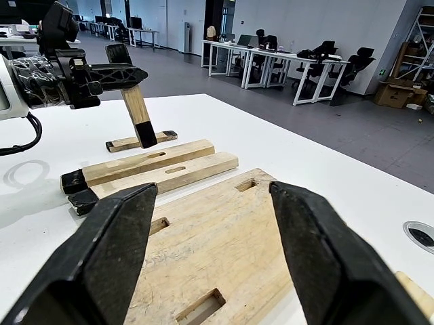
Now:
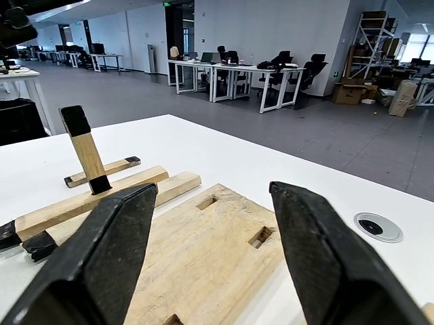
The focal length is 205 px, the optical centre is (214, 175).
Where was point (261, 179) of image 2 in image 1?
[300, 170]
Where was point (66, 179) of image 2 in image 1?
[107, 143]
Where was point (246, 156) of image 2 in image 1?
[284, 144]
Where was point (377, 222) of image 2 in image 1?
[428, 233]
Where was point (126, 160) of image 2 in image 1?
[164, 133]
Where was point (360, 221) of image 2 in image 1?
[410, 230]
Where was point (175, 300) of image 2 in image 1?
[216, 275]
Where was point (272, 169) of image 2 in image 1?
[312, 162]
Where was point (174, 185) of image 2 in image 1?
[212, 164]
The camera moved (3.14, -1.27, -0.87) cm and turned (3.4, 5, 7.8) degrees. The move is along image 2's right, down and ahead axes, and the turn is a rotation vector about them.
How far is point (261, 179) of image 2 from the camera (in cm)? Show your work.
Same point in image 1: (300, 170)
Lens distortion: small
Corrected for the turn = (300, 170) rotated by (-3.4, -5, -7.8) degrees = (279, 172)
Disparity in x = 279 - 261 = 18 px
Pixels from centre = 279 - 214 = 65 px
Depth = (focal length * move right - pixels from centre * move ahead) / disparity = (205 * 3.14 - 65 * (-0.87)) / 18 = (643.7 - (-56.55)) / 18 = 700.25 / 18 = 38.9 cm
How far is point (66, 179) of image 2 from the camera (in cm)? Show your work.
Same point in image 1: (107, 143)
Lens distortion: small
Corrected for the turn = (107, 143) rotated by (-3.4, -5, -7.8) degrees = (81, 171)
Disparity in x = 81 - 66 = 15 px
Pixels from centre = 81 - 214 = -133 px
Depth = (focal length * move right - pixels from centre * move ahead) / disparity = (205 * 3.14 - (-133) * (-0.87)) / 15 = (643.7 - 115.71) / 15 = 527.99 / 15 = 35.2 cm
